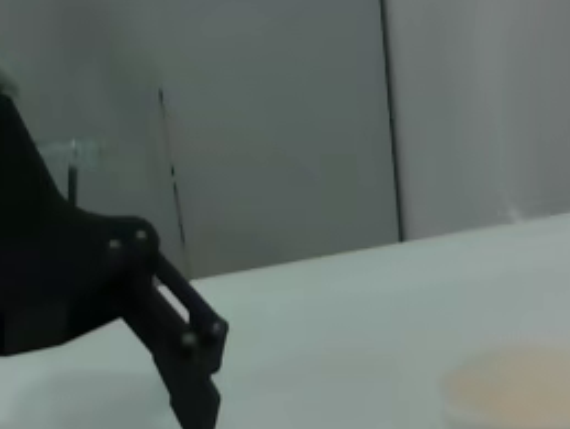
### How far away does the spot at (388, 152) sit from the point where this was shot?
229 cm

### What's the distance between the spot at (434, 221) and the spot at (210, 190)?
39 cm

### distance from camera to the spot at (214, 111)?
221 cm

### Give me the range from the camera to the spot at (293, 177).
227 cm

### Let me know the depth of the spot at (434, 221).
212 cm

